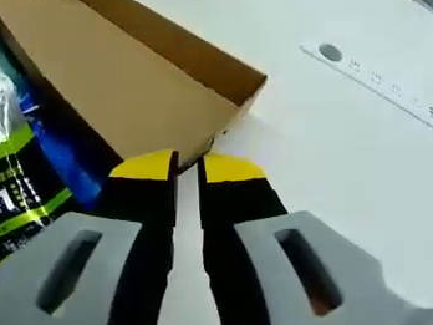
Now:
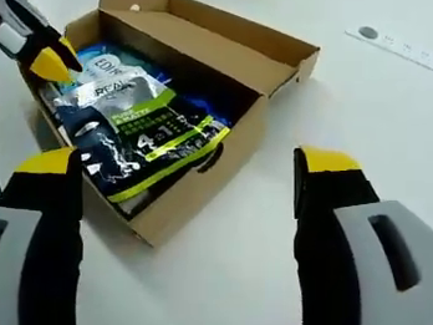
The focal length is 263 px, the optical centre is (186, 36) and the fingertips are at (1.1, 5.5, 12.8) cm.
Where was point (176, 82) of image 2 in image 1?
[43, 112]
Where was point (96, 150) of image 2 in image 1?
out of view
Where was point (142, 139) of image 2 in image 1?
out of view
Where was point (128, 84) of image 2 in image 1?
out of view
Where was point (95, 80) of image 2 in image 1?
out of view
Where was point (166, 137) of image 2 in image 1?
[3, 213]
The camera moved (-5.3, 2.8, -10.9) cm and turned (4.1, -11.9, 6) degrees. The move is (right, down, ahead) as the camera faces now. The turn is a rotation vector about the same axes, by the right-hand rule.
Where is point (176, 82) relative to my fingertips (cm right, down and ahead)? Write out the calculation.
Same point in image 1: (43, 112)
Lens distortion: too large to triangulate
Estimated depth ~ 29.4 cm
Right of the camera = (x - centre x) * depth / focal length = (176 - 186) * 29.4 / 263 = -1.1 cm
Down from the camera = (y - centre y) * depth / focal length = (82 - 36) * 29.4 / 263 = 5.1 cm
Offset = (right, down, depth) - fingertips = (-1.1, 5.1, 29.4) - (1.1, 5.5, 12.8) = (-2.2, -0.4, 16.6) cm
Would the fingertips close on that exact spot? no
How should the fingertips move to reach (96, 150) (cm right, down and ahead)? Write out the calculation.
Same point in image 1: out of view, so can't triangulate
Estimated depth ~ 20.0 cm
Right of the camera ~ -7.7 cm
Down from the camera ~ 9.7 cm
Offset = (right, down, depth) - fingertips = (-7.7, 9.7, 20.0) - (1.1, 5.5, 12.8) = (-8.8, 4.2, 7.2) cm
Would the fingertips close on that exact spot? no
